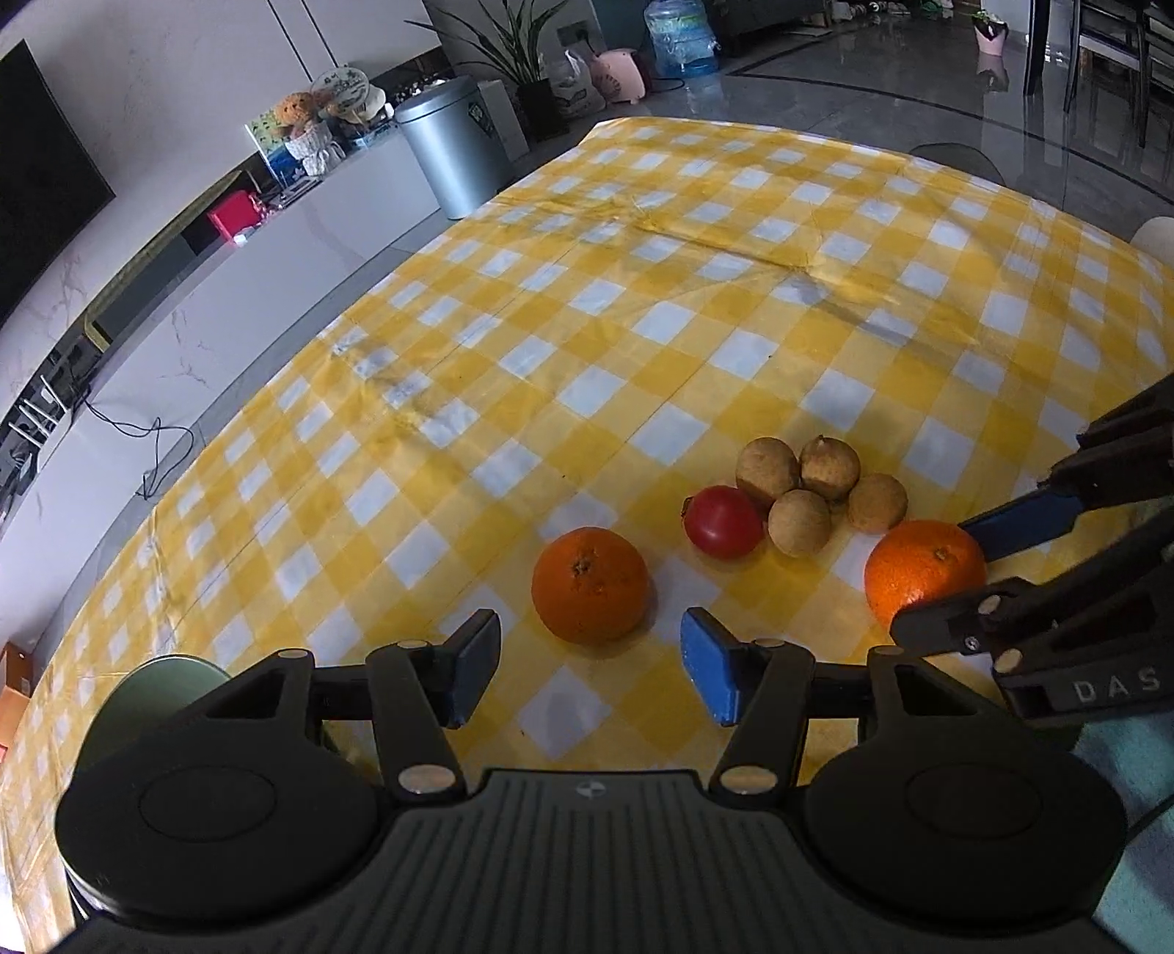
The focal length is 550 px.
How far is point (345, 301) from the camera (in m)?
1.38
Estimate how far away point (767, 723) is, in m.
0.07
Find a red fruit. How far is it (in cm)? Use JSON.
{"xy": [723, 519], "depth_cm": 20.6}
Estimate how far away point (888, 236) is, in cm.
30.2
